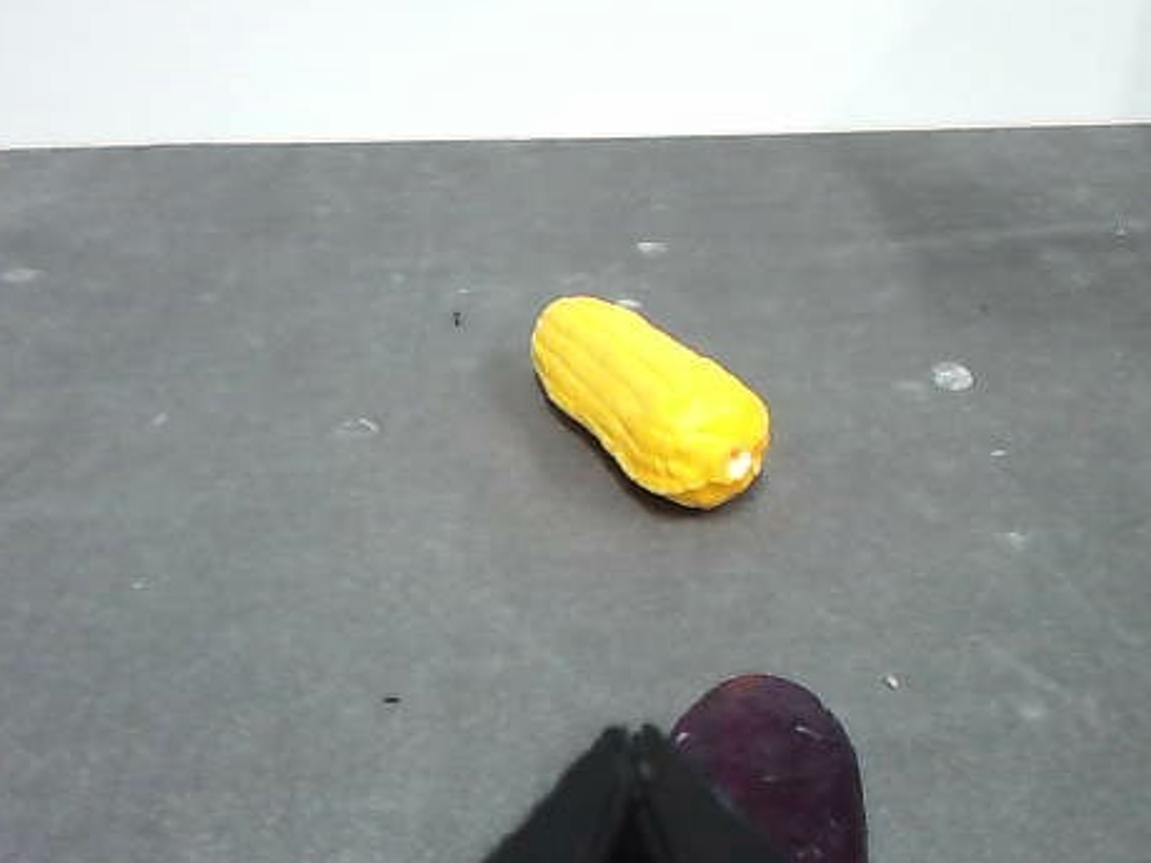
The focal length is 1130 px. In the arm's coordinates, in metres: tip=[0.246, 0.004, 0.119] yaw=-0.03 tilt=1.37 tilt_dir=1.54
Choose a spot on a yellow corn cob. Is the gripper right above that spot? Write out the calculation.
Yellow corn cob: at (649, 398)
Going straight down, the gripper lands: below the picture
Offset right in the picture ≈ 0.005 m
Offset up in the picture ≈ 0.243 m
Picture right, in the arm's axes = (cos(yaw), sin(yaw)) = (cos(-0.03), sin(-0.03)) = (1.000, -0.030)
Picture up, in the arm's axes = (-sin(yaw), cos(yaw)) = (0.030, 1.000)
Move = offset right × picture right + offset up × picture up = 0.005 × (1.000, -0.030) + 0.243 × (0.030, 1.000) = (0.012, 0.243) m
Goal = tip + move = (0.246, 0.004) + (0.012, 0.243) = (0.258, 0.247) m
Length of the move = √(0.012² + 0.243²) = 0.243 m
Lined up (within 0.02 m)? 0.243 ≥ 0.02, so no
